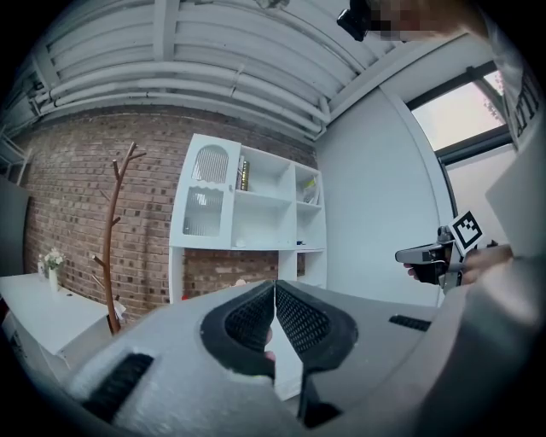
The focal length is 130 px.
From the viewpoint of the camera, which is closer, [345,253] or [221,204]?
[221,204]

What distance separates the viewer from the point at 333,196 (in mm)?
1312

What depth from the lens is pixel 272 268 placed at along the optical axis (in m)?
1.045

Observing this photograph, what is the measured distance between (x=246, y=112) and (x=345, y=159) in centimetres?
112.4

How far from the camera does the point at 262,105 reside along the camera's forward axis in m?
0.969

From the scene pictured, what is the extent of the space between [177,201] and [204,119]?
3.266 ft

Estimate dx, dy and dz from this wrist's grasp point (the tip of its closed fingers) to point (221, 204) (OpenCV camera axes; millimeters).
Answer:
(-276, -124, 531)

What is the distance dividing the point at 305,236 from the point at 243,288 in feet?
3.502

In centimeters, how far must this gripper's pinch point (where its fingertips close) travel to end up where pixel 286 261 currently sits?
82.7

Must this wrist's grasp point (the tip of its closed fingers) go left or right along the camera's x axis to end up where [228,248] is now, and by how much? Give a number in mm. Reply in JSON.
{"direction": "left", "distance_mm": 233}

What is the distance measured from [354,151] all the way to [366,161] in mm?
194

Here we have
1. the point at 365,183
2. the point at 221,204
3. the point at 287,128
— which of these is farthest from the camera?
the point at 287,128

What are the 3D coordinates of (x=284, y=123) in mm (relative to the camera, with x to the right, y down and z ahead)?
(124, -1026, 1209)

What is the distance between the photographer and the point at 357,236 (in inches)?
40.29

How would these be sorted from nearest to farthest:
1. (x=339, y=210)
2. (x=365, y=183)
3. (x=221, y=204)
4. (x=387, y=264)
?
(x=221, y=204) < (x=387, y=264) < (x=365, y=183) < (x=339, y=210)

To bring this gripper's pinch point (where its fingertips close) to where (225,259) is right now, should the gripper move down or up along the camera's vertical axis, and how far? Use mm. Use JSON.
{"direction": "down", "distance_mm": 251}

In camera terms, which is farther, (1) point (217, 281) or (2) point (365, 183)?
(2) point (365, 183)

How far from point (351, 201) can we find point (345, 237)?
358 millimetres

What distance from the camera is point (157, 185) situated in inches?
29.48

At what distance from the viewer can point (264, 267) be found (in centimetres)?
101.6

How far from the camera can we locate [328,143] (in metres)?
1.409

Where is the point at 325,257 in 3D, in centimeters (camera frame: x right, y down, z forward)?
(39.9, 30.1, 92.0)

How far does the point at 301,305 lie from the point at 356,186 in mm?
1323

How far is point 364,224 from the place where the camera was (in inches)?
38.70

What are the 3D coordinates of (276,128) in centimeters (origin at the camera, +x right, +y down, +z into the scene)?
(4.5, -106.9, 135.6)

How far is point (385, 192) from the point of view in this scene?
2.783 ft

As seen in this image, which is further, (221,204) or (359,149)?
(359,149)
